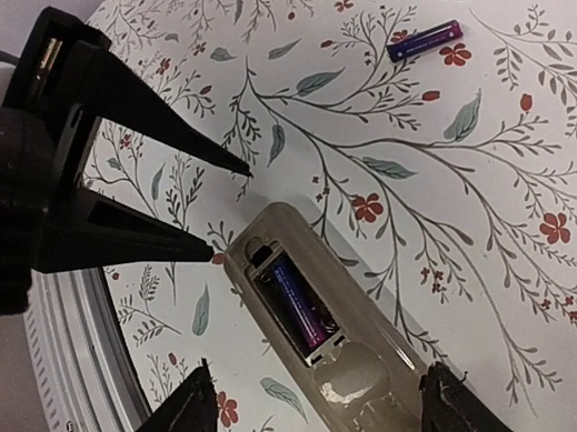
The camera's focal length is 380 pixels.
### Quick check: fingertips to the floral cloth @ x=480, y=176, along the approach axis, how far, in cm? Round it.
8

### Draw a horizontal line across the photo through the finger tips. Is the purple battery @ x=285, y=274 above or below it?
Above

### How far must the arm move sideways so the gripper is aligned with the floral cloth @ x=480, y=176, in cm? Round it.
7 to the right

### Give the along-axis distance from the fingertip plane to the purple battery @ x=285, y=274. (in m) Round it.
0.07

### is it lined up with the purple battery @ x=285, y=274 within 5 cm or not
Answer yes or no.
Yes

